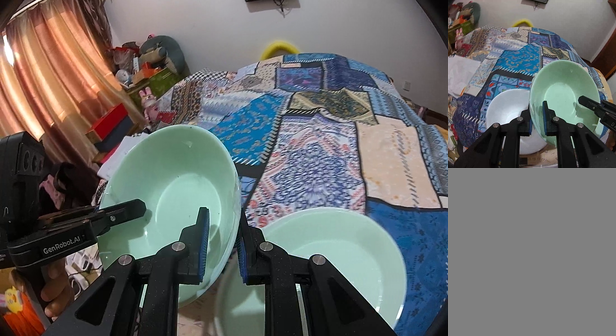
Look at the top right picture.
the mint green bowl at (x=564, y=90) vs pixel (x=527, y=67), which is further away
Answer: pixel (x=527, y=67)
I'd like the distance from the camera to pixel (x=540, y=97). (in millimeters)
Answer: 126 millimeters
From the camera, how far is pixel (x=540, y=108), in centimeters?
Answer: 11.9 centimeters
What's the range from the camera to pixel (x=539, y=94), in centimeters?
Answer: 12.2 centimeters
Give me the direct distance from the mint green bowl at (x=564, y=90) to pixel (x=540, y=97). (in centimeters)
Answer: 5.1 centimeters
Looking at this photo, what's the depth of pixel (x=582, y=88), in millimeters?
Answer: 136 millimeters
